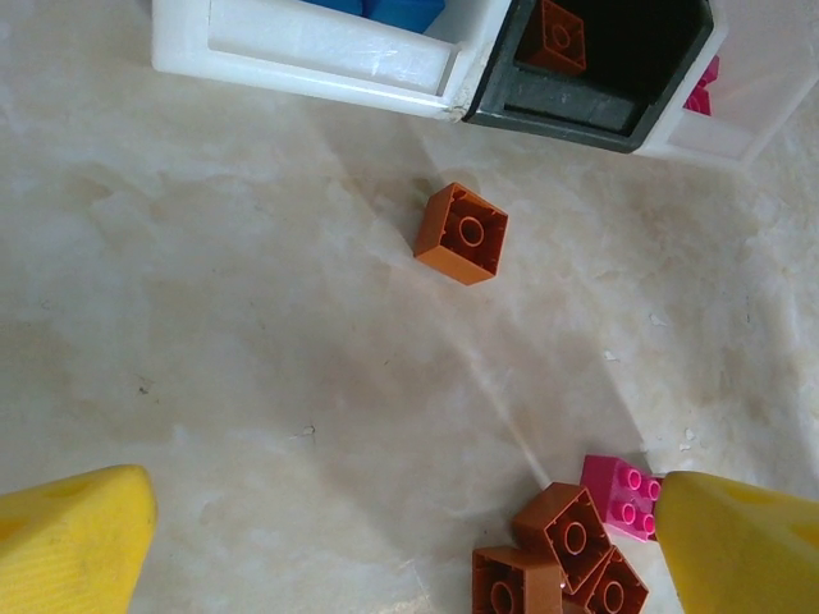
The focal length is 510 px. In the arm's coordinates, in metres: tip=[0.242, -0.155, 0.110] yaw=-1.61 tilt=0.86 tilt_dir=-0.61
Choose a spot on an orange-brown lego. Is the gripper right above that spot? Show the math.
Orange-brown lego: pixel (458, 242)
Spot straight below the gripper: (253, 465)
Error right in the picture ≈ 0.073 m
Error up in the picture ≈ 0.090 m
Picture right, in the arm's axes = (cos(yaw), sin(yaw)) = (cos(-1.61), sin(-1.61)) = (-0.039, -0.999)
Picture up, in the arm's axes = (-sin(yaw), cos(yaw)) = (0.999, -0.039)
Move = error right * picture right + error up * picture up = 0.073 * (-0.039, -0.999) + 0.090 * (0.999, -0.039) = (0.087, -0.076) m
Target = tip + move = (0.242, -0.155) + (0.087, -0.076) = (0.329, -0.231) m
Length of the move = sqrt(0.087^2 + (-0.076)^2) = 0.116 m
Lined up (within 0.02 m)? 0.116 >= 0.02, so no
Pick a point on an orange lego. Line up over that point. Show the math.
Orange lego: pixel (558, 525)
Spot straight below the gripper: (253, 465)
Error right in the picture ≈ 0.126 m
Error up in the picture ≈ -0.026 m
Picture right, in the arm's axes = (cos(yaw), sin(yaw)) = (cos(-1.61), sin(-1.61)) = (-0.039, -0.999)
Picture up, in the arm's axes = (-sin(yaw), cos(yaw)) = (0.999, -0.039)
Move = error right * picture right + error up * picture up = 0.126 * (-0.039, -0.999) + (-0.026) * (0.999, -0.039) = (-0.031, -0.125) m
Target = tip + move = (0.242, -0.155) + (-0.031, -0.125) = (0.211, -0.280) m
Length of the move = sqrt((-0.031)^2 + (-0.125)^2) = 0.129 m
Already lined up (within 0.02 m)? 0.129 >= 0.02, so no
